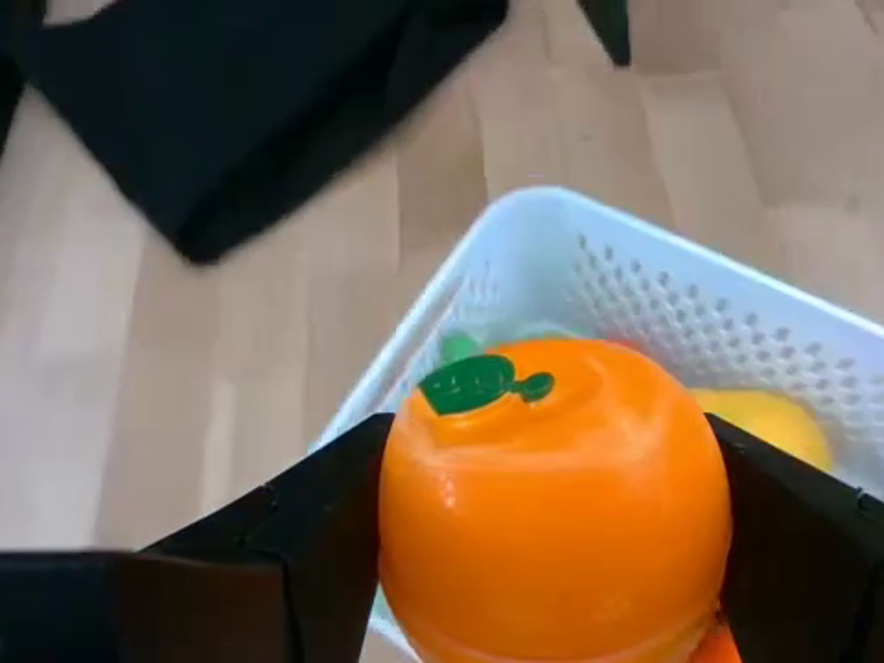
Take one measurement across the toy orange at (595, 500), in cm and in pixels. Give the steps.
Actual span ≈ 4.7 cm
Opposite edges: (380, 500), (728, 500)
Span in pixels = 728 - 380 = 348 px
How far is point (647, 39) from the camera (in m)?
0.36
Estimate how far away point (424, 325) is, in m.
0.20
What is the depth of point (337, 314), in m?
0.29
